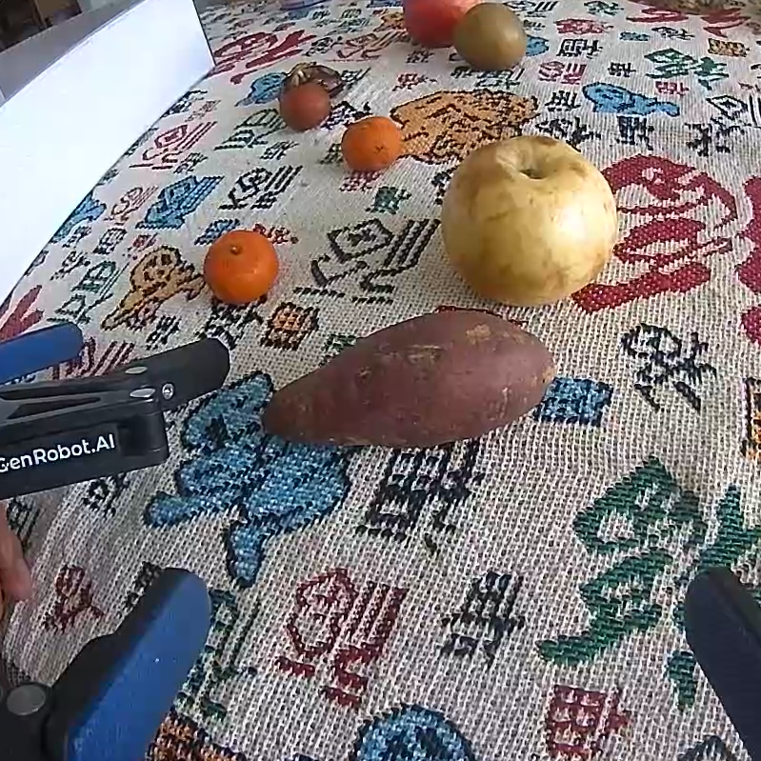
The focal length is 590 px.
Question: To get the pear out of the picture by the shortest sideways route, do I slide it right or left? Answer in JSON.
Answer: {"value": "right"}

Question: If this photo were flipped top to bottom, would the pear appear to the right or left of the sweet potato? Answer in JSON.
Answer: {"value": "right"}

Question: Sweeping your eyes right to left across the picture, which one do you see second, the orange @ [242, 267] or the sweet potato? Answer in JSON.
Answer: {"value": "the orange"}

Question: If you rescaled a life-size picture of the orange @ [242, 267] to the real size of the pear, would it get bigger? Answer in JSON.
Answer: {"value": "yes"}

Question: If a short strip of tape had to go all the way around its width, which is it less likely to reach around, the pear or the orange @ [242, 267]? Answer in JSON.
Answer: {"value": "the pear"}

